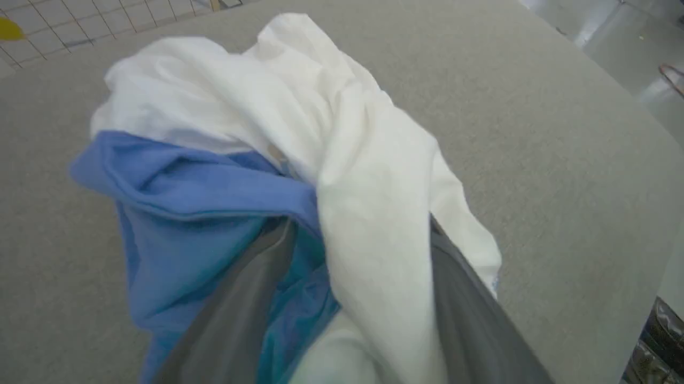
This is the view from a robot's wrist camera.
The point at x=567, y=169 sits 21.8 centimetres from the camera.
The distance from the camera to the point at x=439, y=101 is 21.6 centimetres.
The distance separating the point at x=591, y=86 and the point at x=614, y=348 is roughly 26.5 centimetres.
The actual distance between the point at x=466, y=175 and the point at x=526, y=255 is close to 6.9 centimetres.
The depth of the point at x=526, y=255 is 18.0 centimetres.
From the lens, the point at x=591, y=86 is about 27.9 centimetres away.
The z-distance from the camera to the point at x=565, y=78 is 27.5 centimetres.
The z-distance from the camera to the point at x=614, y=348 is 17.0 centimetres.
